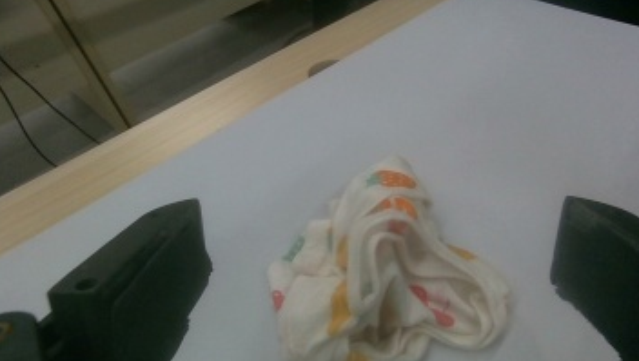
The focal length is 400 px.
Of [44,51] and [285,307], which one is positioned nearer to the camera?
[285,307]

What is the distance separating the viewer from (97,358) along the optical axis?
0.203 feet

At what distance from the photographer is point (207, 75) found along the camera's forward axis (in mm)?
1695

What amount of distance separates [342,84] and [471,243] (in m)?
0.208

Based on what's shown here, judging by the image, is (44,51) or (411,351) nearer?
(411,351)

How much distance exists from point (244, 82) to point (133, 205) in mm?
198

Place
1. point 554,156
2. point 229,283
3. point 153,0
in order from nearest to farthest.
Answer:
point 229,283 < point 554,156 < point 153,0

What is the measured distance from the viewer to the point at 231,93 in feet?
1.429

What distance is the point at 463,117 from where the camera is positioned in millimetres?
337

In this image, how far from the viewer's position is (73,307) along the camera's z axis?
61mm

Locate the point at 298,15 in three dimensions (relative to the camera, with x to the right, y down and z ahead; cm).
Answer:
(-10.0, -82.2, 198.7)

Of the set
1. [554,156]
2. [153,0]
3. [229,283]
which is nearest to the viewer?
[229,283]

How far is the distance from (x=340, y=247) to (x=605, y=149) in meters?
0.226

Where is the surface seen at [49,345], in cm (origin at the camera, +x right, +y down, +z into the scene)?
(-4.1, 2.5, 6.1)

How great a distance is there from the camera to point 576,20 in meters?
0.424

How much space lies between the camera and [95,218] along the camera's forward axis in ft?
1.003

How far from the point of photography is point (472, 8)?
46.8 cm

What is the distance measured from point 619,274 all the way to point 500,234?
0.196 meters

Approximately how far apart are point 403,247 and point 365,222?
0.075 feet

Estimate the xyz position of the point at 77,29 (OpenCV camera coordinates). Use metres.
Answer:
(-0.713, -0.444, 1.205)

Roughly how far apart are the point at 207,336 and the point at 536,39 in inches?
16.52

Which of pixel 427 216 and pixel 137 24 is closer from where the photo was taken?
pixel 427 216

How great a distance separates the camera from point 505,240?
0.819 feet
